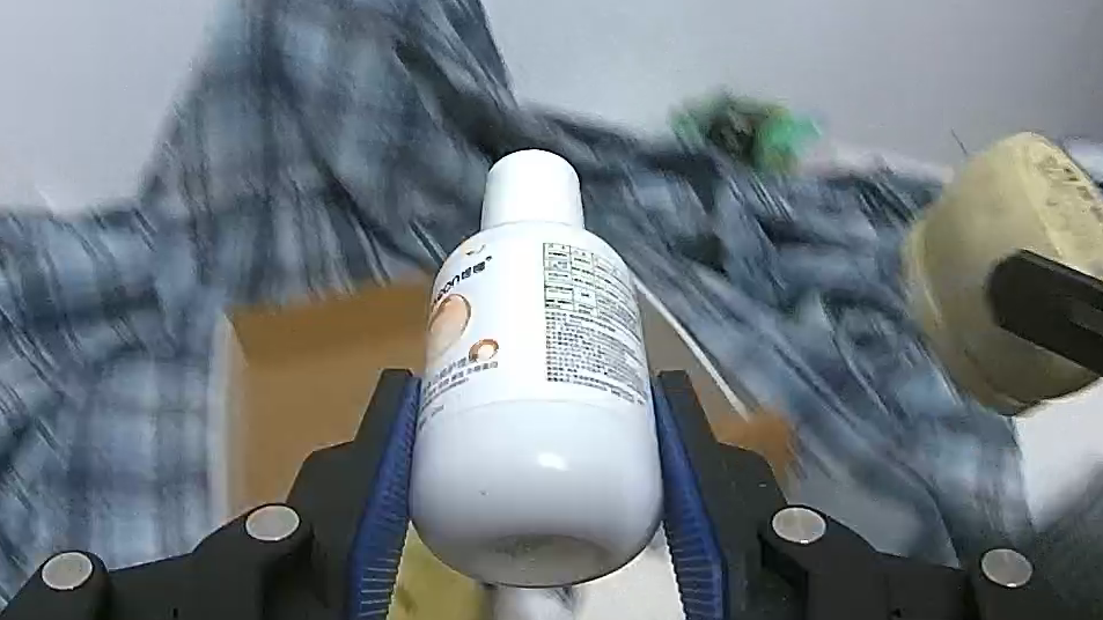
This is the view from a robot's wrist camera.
estimated width of the white bottle seen at 537,481 = 3.5 cm.
closer to camera (the white bottle seen at 537,481 vs the cardboard box seen at 293,371) = The white bottle.
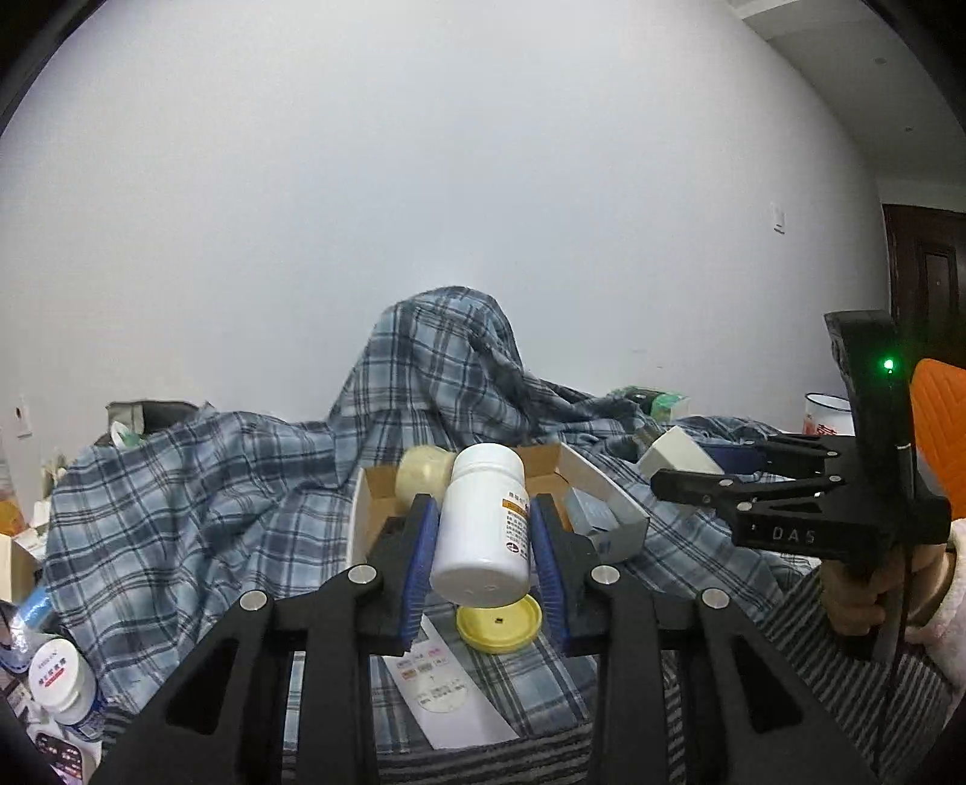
closer to camera (the plaid cloth seen at 226,505 vs the white bottle seen at 481,563) = The white bottle.
